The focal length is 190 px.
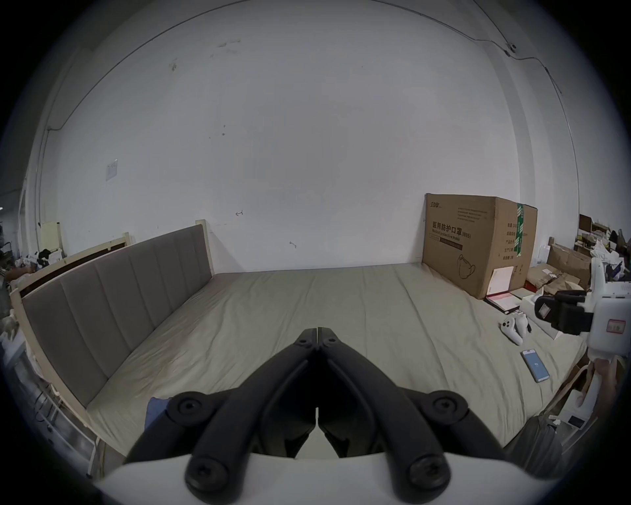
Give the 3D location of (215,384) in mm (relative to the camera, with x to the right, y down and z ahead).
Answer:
(-266, 347, 370)

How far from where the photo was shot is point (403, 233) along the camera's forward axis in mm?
1197

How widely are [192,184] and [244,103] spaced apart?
25.41 inches

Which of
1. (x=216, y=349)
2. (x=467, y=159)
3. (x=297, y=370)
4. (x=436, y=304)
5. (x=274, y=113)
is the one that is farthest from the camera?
(x=467, y=159)

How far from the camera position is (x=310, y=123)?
0.976m

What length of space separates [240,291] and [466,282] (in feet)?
3.944

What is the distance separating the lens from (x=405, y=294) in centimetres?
81.4

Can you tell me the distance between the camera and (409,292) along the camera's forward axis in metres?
0.825

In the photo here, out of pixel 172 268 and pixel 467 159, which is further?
pixel 467 159

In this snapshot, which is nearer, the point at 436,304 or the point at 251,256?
the point at 436,304

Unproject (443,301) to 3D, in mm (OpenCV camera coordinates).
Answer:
(580, 218, 706)

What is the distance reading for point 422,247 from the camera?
4.035 ft

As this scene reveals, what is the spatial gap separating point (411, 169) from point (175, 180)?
5.352 feet

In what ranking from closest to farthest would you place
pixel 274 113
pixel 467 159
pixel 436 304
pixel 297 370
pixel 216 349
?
pixel 297 370, pixel 216 349, pixel 436 304, pixel 274 113, pixel 467 159

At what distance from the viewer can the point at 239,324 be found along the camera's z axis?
645 millimetres

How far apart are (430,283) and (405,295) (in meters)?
0.224

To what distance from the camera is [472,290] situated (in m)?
0.726

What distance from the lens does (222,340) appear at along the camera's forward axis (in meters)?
0.550

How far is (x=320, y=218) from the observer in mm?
1148

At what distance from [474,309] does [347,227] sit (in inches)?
33.67

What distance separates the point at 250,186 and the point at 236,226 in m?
0.272

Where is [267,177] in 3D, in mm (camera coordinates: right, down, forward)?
(-299, -466, 1062)

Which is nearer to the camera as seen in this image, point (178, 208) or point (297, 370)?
point (297, 370)
